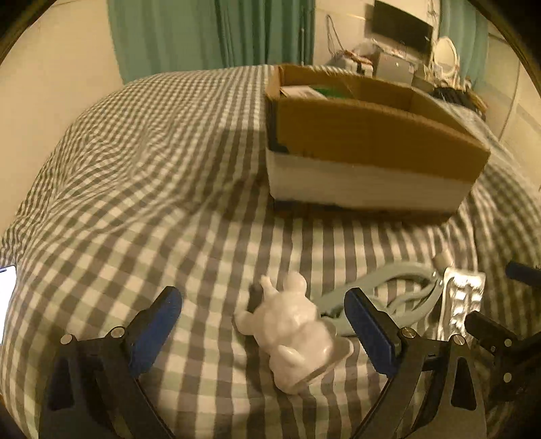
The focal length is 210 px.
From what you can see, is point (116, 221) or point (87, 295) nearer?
point (87, 295)

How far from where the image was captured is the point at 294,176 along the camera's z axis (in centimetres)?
14.9

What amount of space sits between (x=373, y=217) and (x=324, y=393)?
0.154 m

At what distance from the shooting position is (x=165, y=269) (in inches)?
4.72

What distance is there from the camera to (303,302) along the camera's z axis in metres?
0.114

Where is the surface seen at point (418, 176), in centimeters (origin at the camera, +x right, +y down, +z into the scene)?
(12.5, -4.4, 12.8)

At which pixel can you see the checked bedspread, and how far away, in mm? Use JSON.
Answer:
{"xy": [135, 203], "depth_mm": 165}

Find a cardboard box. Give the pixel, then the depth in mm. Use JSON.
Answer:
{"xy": [365, 135], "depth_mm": 112}

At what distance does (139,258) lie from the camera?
114mm

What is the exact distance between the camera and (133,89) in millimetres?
361

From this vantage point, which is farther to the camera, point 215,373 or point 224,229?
point 224,229

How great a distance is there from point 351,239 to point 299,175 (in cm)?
7.3

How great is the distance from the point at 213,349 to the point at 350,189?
0.146 metres

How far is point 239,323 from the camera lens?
12.2 centimetres

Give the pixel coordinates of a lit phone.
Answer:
[7, 297]

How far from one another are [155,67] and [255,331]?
117.5cm

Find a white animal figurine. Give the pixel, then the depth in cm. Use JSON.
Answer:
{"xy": [291, 331], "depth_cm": 10.2}

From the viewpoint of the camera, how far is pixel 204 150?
0.854ft

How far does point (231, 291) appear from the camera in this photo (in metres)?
0.139

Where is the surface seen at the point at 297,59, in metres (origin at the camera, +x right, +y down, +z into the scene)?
(0.363, -1.768, 1.584)

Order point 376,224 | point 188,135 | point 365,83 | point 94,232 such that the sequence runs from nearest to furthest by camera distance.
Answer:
point 94,232, point 376,224, point 365,83, point 188,135
